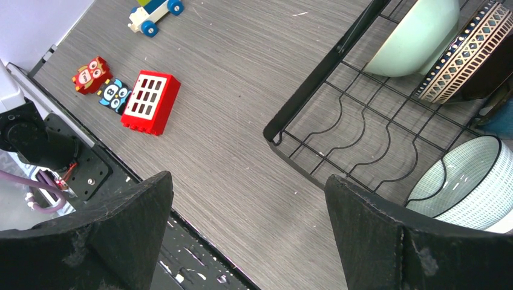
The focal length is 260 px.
Input: Please say distance from gripper finger tip until the pale green bowl at pixel <419, 39>. Measure in cm. Tell me briefly.
Output: Approximately 24.6cm.
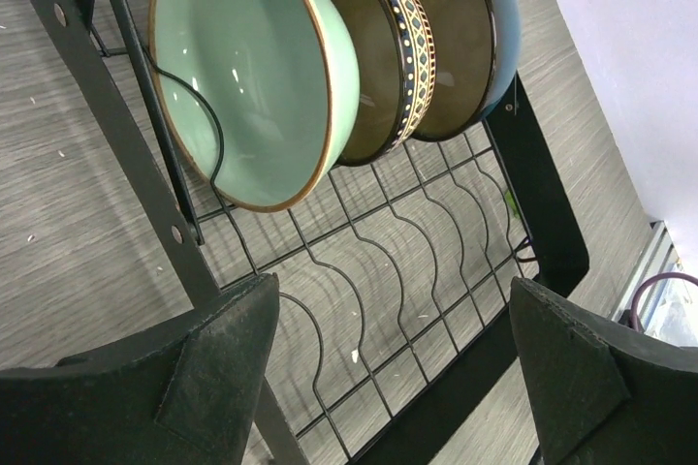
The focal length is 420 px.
Input: Please say distance from gripper finger tip until the pale green bowl at pixel <262, 52>. Measure in cm. Tell me briefly.
Output: Approximately 13.3cm.
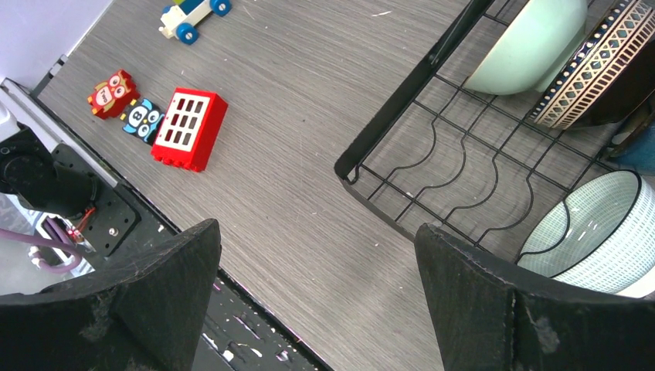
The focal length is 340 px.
Input: Please say distance from gripper finger tip until the pale green bowl at pixel <542, 38>. Measure in cm. Tell me briefly.
Output: Approximately 24.9cm.
